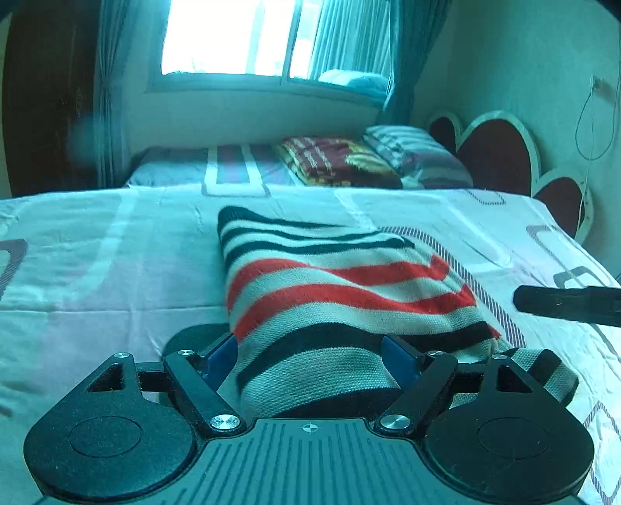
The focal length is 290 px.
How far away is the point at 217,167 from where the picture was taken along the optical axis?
1.360m

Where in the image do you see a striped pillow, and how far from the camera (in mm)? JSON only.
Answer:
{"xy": [415, 152], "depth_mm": 1399}

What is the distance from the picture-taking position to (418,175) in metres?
1.375

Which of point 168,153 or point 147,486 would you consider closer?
point 147,486

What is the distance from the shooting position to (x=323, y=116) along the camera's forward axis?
1.764 metres

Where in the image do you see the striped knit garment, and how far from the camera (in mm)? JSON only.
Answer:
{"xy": [333, 295], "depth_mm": 187}

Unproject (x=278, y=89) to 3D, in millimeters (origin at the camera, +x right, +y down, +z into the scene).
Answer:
(-203, -1145, 1581)

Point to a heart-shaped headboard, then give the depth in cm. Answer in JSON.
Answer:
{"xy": [500, 152], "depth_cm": 139.5}

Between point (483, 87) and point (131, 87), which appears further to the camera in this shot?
point (483, 87)

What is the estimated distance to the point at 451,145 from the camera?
178.1cm

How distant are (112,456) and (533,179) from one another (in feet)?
5.961

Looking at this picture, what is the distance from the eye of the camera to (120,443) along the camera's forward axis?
0.046 metres

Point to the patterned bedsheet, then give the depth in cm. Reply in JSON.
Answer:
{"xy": [97, 272], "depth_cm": 24.6}

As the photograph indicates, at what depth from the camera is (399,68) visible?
1600mm

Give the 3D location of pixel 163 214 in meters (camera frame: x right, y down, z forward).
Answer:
(-0.197, -0.075, 0.350)

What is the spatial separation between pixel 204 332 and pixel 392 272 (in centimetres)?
16.2

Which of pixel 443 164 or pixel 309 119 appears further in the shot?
pixel 309 119

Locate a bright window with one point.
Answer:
(232, 35)

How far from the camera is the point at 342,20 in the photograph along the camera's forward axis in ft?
7.738

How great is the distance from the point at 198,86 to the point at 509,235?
1.755 metres

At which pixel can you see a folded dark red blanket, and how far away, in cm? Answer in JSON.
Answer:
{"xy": [337, 159], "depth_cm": 131.8}

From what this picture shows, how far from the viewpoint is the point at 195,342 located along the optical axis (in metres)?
0.215

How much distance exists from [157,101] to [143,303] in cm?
171.0
